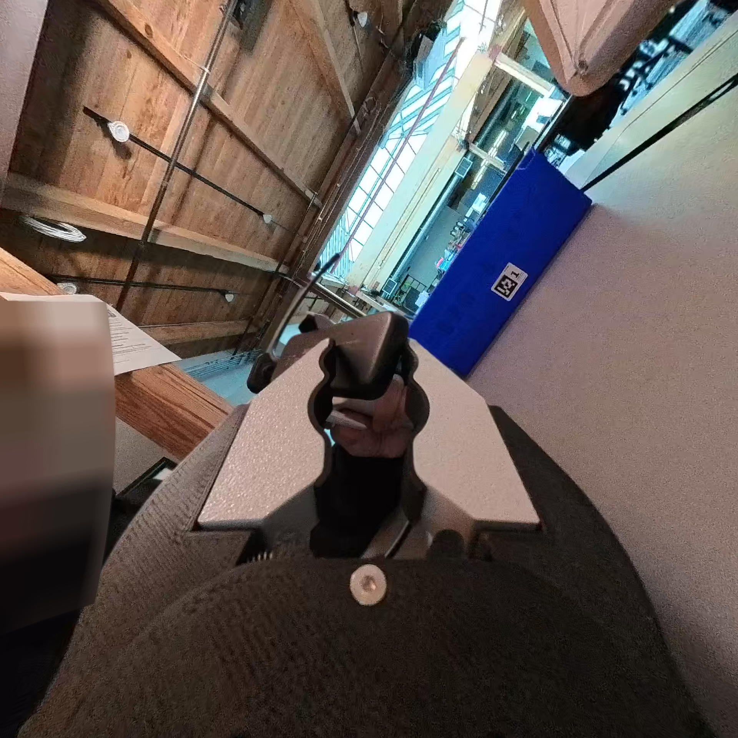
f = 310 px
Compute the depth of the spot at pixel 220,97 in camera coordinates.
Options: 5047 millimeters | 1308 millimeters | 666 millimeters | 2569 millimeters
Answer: 2569 millimeters
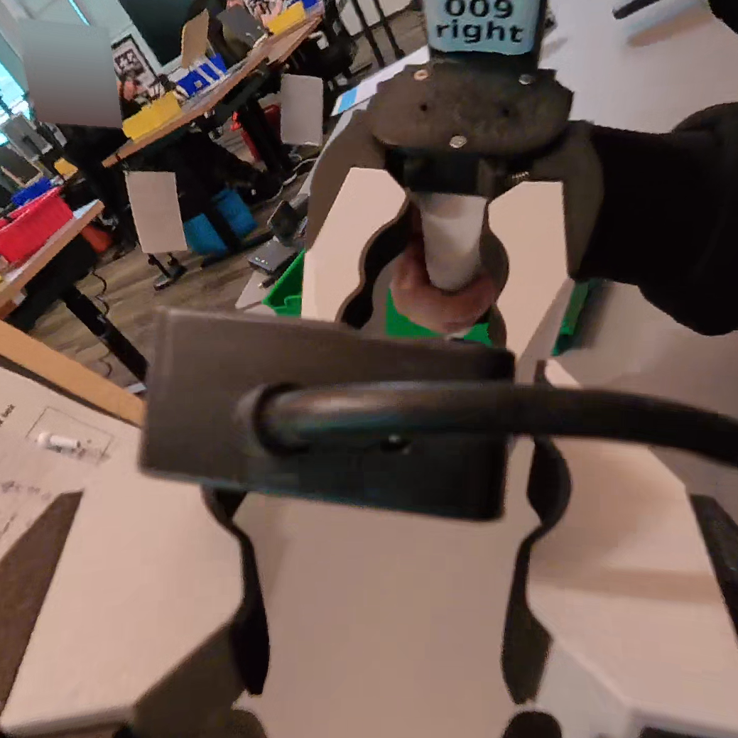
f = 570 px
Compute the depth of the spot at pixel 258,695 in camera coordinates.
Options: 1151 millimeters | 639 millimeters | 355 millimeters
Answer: 355 millimeters
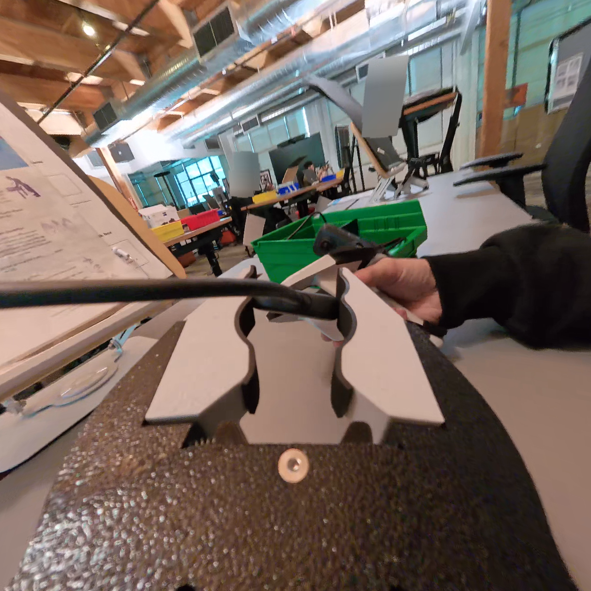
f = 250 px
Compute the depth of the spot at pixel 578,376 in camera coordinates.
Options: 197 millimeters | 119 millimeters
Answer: 197 millimeters
